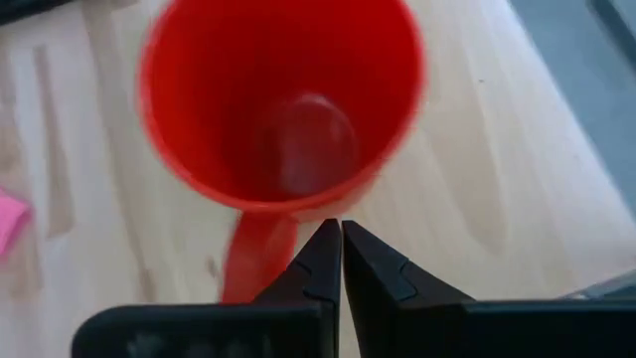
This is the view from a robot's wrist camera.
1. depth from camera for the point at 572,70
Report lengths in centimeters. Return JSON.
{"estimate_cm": 116.0}
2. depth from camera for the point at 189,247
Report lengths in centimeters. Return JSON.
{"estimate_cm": 32.7}
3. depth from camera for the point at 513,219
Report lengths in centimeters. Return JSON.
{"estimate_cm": 16.8}
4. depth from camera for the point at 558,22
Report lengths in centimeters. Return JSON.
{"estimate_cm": 120.4}
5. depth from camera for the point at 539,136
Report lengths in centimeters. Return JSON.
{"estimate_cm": 17.6}
